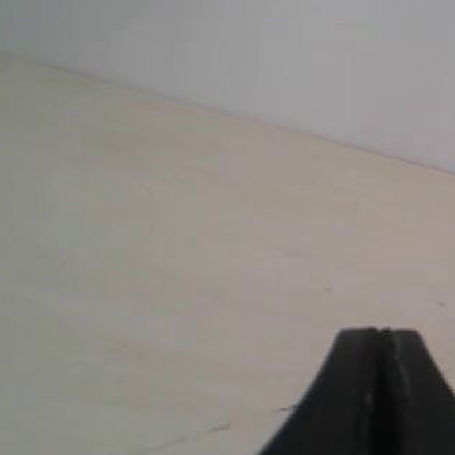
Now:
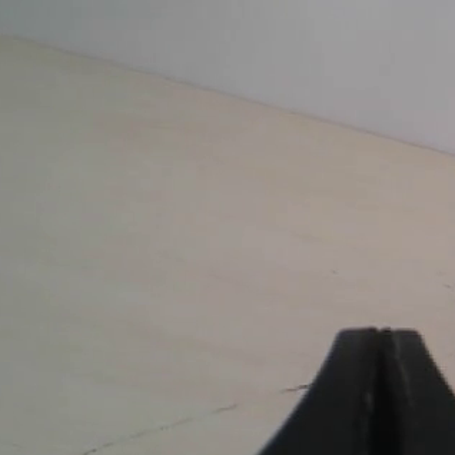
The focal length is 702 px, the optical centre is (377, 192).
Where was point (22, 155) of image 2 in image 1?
[17, 172]
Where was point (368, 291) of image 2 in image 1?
[362, 308]
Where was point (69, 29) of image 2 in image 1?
[66, 46]
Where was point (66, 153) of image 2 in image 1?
[61, 171]
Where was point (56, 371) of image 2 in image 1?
[49, 390]
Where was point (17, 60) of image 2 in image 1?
[14, 77]
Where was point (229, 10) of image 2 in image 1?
[225, 28]
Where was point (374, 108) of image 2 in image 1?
[369, 124]
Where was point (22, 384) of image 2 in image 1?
[15, 403]
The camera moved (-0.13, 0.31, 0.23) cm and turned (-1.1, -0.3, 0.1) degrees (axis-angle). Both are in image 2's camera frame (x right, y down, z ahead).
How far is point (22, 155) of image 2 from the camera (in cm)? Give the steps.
Match in image 1: (17, 172)
Lens distortion: small
With the camera's turn undone = (17, 172) rotated by (1.1, 0.3, -0.1) degrees = (21, 159)
Disparity in y = 159 - 155 = 4 px, too small to triangulate
Depth ≈ 51.7 cm
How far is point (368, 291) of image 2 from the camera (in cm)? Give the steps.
Match in image 1: (362, 308)
Lens distortion: small
With the camera's turn undone = (362, 308) rotated by (1.1, 0.3, -0.1) degrees = (366, 294)
Disparity in y = 294 - 291 = 3 px, too small to triangulate
Depth ≈ 48.1 cm
